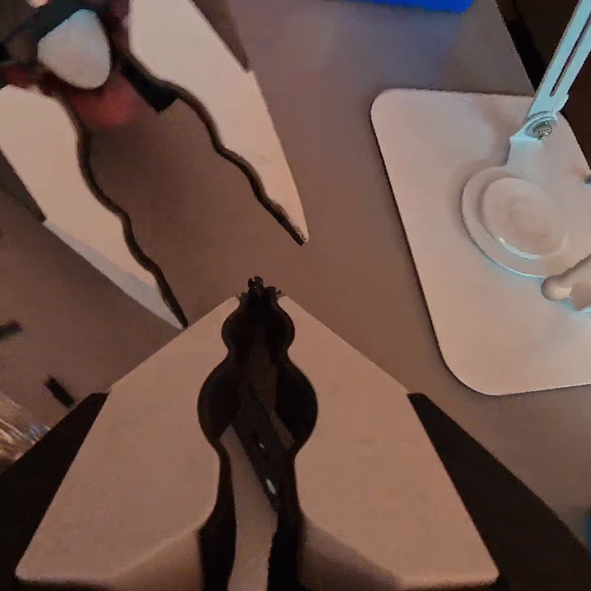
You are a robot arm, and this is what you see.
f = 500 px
<question>From where the camera stands, is point x=185, y=113 or point x=280, y=170 closer? Reply in plain English.</question>
<answer>Point x=280, y=170 is closer.</answer>
<question>Identify whichever of point x=64, y=541 and point x=271, y=582 lies farther from the camera. Reply in plain English.</question>
<answer>My answer is point x=271, y=582.</answer>
<question>If you measured straight from point x=87, y=424 to point x=64, y=541 with a ruler, what would you get? Reply in plain English.</question>
<answer>Estimated: 0.9 inches.</answer>
<question>Point x=87, y=424 and point x=241, y=589: which is further from the camera? Reply in plain English.</question>
<answer>Point x=241, y=589 is further away.</answer>
<question>distance camera point x=284, y=528
Reply in plain English.</question>
<answer>I'd say 8.7 inches.</answer>
<question>Based on this photo, what's the distance between point x=241, y=589 and point x=271, y=582? Reply in plain English.</question>
<answer>Around 0.5 inches, point to point.</answer>
